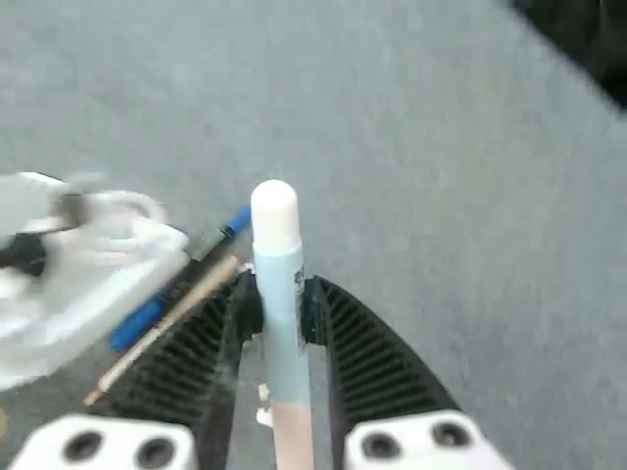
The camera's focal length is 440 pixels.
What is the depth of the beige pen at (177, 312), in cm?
29.5
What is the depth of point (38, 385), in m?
0.300
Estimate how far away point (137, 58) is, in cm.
34.8
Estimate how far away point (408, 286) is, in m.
0.344
